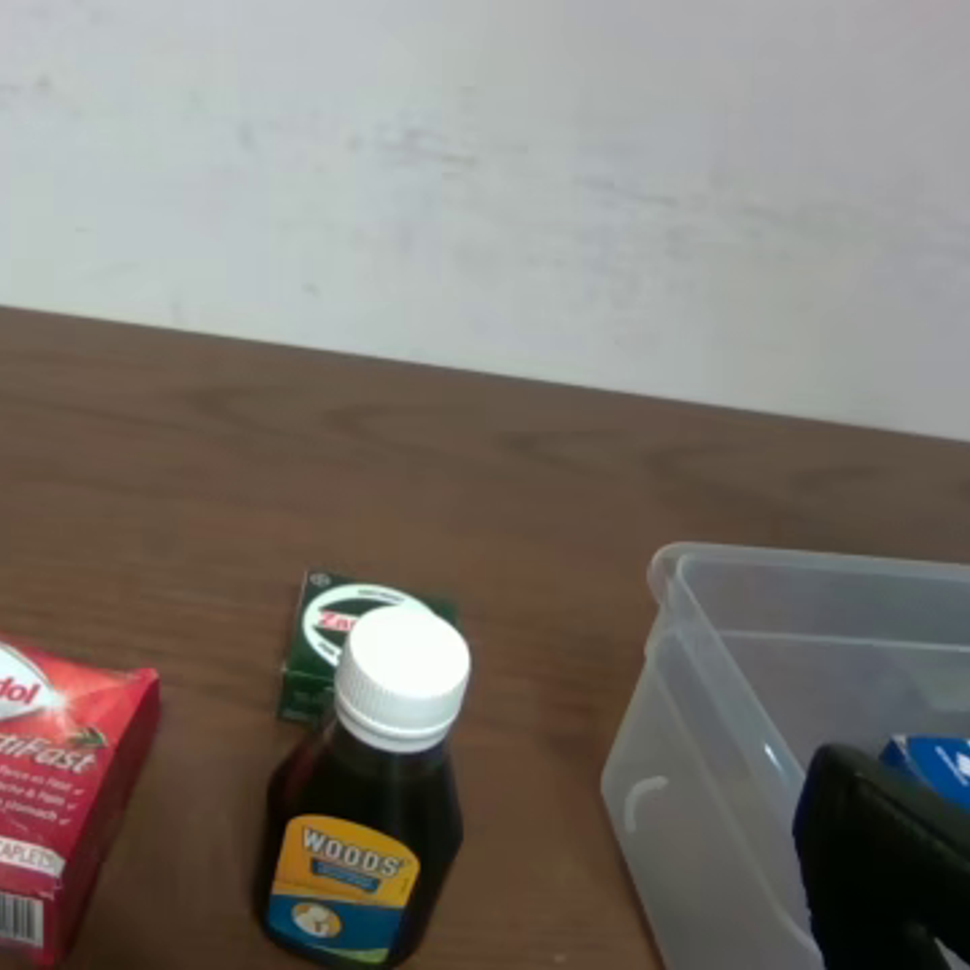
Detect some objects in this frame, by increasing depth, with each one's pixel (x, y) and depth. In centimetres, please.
brown medicine bottle: [362, 839]; 21.4 cm
dark green box: [330, 604]; 34.0 cm

